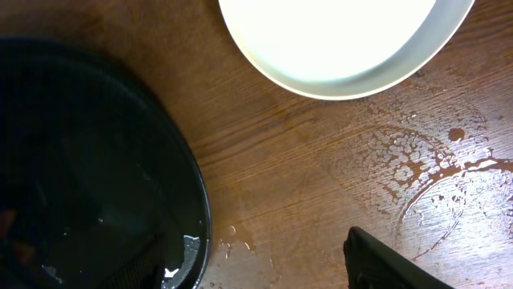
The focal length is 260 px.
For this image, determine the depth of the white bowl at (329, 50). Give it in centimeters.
Approximately 22.3 cm.
